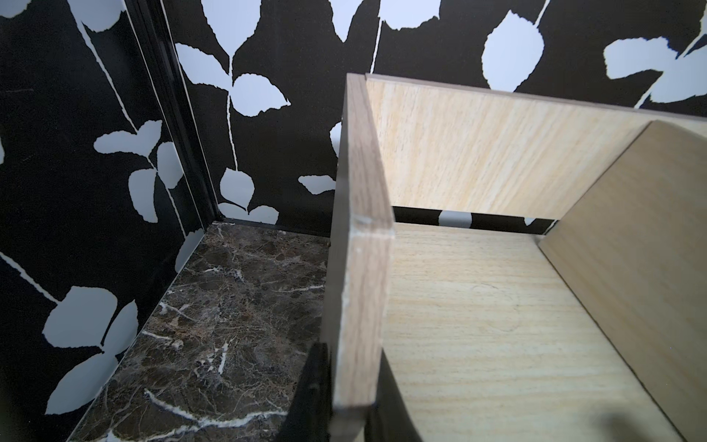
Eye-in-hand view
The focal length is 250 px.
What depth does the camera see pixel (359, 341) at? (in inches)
2.4 inches

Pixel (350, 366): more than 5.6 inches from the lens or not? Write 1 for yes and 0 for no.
0

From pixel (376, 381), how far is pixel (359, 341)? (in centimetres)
1.4 centimetres

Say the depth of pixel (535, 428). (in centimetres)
12.7 centimetres

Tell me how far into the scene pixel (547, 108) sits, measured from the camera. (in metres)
0.143 metres

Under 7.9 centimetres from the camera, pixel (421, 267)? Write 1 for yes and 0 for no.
0

